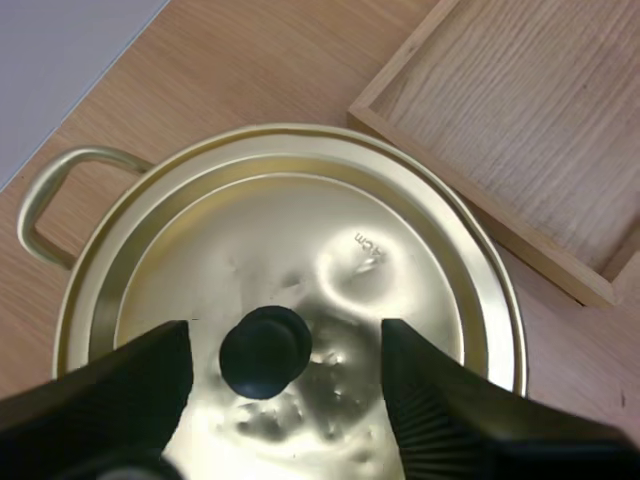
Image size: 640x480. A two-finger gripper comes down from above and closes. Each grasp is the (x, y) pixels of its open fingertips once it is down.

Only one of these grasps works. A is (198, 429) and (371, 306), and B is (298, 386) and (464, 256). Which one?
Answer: A

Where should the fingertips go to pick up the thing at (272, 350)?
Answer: [[208, 344], [338, 332]]

